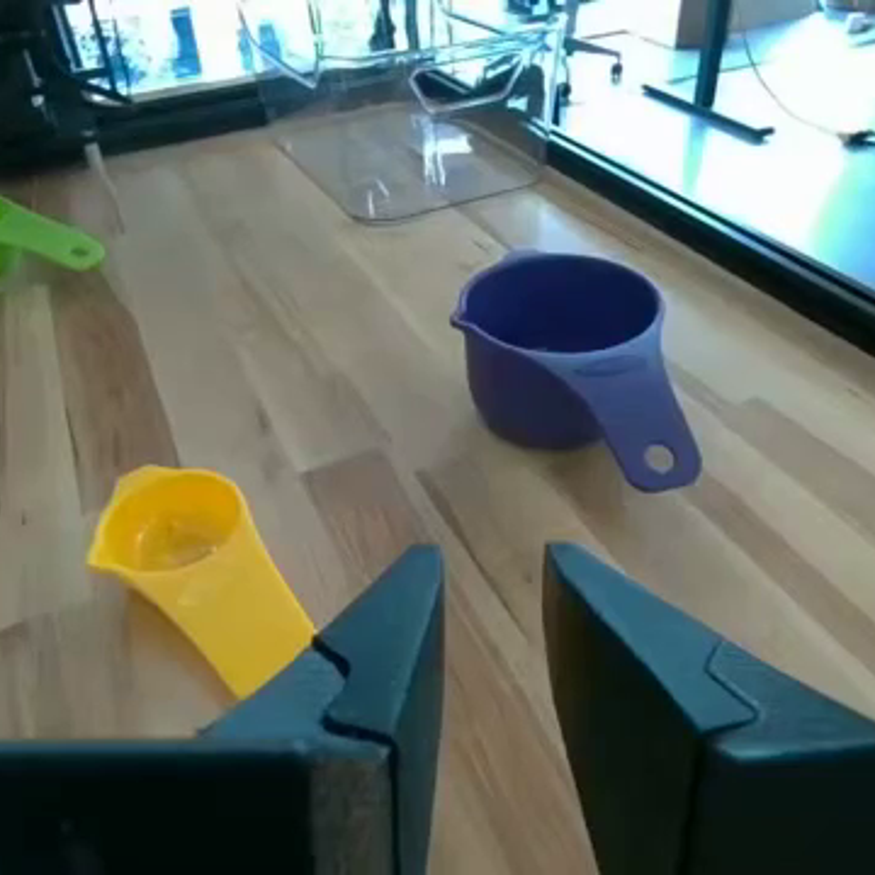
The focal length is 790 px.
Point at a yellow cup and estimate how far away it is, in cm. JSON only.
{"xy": [176, 543], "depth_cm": 29.8}
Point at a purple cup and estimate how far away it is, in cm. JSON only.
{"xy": [560, 317], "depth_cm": 36.5}
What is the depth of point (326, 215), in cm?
54.6
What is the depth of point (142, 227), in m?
0.548
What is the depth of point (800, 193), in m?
2.516
